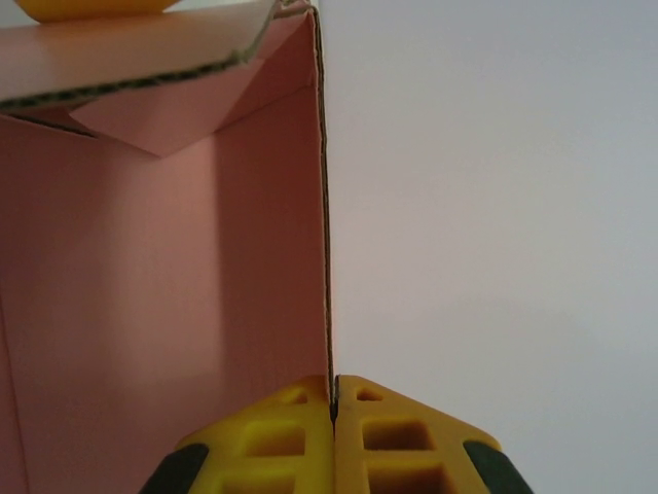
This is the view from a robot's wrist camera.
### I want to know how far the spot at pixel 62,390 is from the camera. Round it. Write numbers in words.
Thirteen centimetres.

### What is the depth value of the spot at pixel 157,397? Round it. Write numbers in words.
Fourteen centimetres.

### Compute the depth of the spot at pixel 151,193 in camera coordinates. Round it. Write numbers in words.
Thirteen centimetres.

